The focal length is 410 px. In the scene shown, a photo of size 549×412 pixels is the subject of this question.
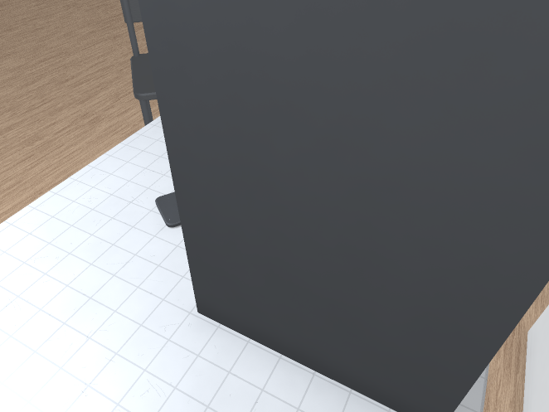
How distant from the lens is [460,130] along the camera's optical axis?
0.214m

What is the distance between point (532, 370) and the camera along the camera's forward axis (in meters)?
1.178

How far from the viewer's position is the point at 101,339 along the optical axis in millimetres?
463

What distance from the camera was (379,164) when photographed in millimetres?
249

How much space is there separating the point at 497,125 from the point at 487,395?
1.233 metres

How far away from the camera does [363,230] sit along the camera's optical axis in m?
0.287

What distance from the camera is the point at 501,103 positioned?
197 millimetres

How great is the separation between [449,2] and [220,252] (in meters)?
0.280

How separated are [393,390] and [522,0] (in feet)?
1.113

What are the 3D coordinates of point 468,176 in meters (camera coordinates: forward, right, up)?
(0.227, 0.107, 0.016)

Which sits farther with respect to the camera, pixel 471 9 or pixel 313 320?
pixel 313 320

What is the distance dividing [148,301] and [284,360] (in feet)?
0.598

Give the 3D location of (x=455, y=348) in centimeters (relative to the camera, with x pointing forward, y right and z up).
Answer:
(31.4, 13.8, -10.9)

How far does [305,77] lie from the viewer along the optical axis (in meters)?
0.238

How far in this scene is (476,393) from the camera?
0.425 m

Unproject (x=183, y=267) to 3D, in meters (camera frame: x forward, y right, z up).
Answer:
(0.544, -0.121, -0.082)

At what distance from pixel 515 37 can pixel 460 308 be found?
183 millimetres

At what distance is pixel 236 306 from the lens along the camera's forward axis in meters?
0.437

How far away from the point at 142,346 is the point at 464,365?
32.8 centimetres
